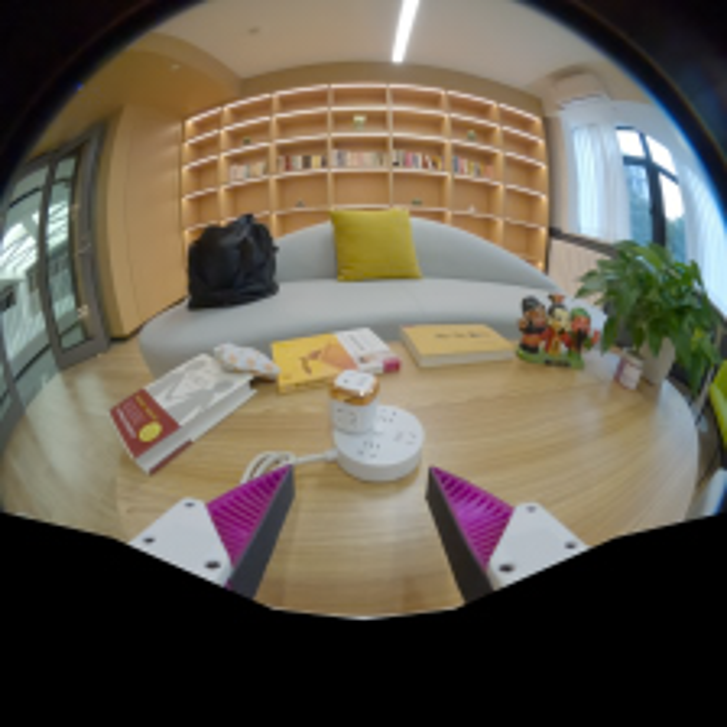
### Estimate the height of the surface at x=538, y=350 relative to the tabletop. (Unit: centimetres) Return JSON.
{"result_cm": 1.8}

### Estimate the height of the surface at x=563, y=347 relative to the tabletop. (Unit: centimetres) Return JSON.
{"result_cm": 2.7}

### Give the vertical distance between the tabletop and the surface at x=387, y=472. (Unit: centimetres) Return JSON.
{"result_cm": 1.7}

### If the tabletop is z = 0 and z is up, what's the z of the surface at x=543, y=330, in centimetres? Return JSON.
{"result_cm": 6.2}

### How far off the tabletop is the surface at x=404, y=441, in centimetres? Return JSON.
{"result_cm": 2.9}

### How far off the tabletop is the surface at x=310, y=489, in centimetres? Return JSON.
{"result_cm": 0.0}

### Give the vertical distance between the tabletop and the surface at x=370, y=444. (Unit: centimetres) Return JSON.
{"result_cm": 2.8}

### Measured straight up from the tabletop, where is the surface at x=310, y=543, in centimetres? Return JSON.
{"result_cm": 0.0}

